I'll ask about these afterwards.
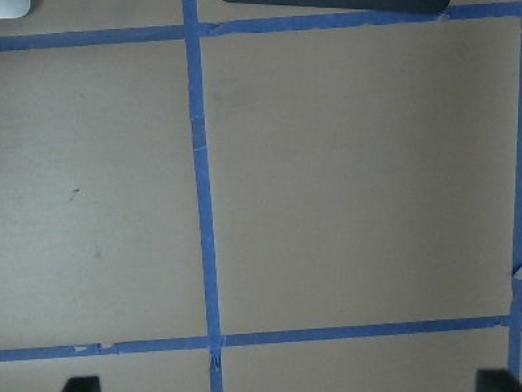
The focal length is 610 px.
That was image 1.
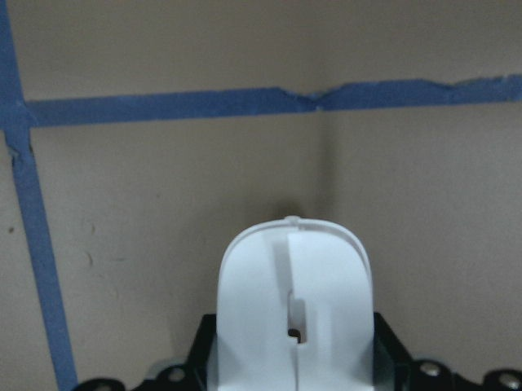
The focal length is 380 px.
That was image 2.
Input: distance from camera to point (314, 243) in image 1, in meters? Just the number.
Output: 0.474
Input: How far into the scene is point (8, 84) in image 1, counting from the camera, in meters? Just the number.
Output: 0.430
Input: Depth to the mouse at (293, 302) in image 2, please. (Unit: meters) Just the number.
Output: 0.140
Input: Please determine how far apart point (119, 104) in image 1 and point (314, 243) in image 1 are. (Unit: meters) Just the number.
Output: 0.179
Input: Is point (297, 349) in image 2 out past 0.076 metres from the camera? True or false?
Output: true
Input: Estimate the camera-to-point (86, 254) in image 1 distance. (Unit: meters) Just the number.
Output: 0.466
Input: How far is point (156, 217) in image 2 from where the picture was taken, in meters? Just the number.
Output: 0.155
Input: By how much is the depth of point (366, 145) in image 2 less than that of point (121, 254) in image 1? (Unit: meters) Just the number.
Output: 0.320
